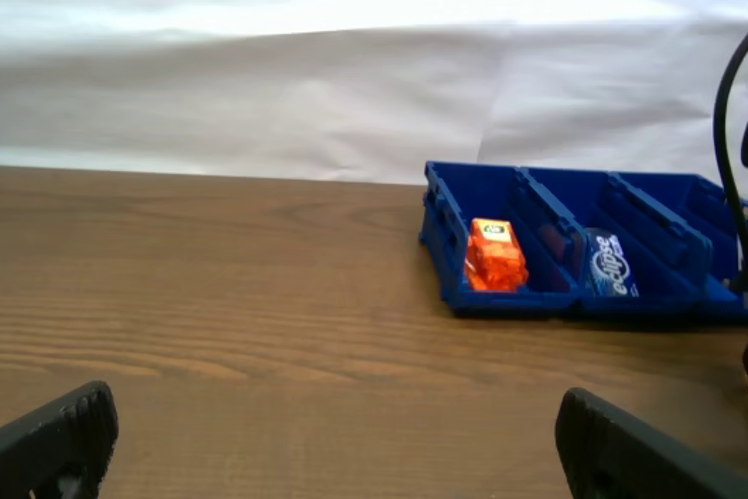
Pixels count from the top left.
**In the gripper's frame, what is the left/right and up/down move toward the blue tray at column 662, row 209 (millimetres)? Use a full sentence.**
Aligning the claw with the blue tray at column 662, row 209 in the gripper's frame takes 277 millimetres to the right and 77 millimetres down.

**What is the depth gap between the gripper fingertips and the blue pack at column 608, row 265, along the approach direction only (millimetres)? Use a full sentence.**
Ignoring sideways offset, the blue pack at column 608, row 265 is ahead of the fingertips along the gripper's pointing direction by 297 millimetres.

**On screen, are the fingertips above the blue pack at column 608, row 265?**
No.

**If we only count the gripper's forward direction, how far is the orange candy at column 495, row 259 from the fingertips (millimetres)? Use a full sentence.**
Along the tool axis, the orange candy at column 495, row 259 sits beyond the tool tip by 286 millimetres.

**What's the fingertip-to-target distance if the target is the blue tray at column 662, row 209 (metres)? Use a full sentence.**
The separation between the fingertips and the blue tray at column 662, row 209 measures 0.431 metres.

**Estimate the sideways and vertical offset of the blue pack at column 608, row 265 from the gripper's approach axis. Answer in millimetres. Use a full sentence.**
The sideways and vertical offset from the gripper's axis to the blue pack at column 608, row 265 is 230 millimetres to the right and 121 millimetres down.

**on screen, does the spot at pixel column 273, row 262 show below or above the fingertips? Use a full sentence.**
The spot at pixel column 273, row 262 appears above the fingertips in the camera image.

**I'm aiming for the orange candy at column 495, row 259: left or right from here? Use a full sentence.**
The orange candy at column 495, row 259 is positioned to the gripper's right.

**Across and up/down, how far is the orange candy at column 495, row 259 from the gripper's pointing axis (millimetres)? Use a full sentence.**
The in-plane displacement from the gripper axis to the orange candy at column 495, row 259 amounts to 127 millimetres to the right and 113 millimetres down.

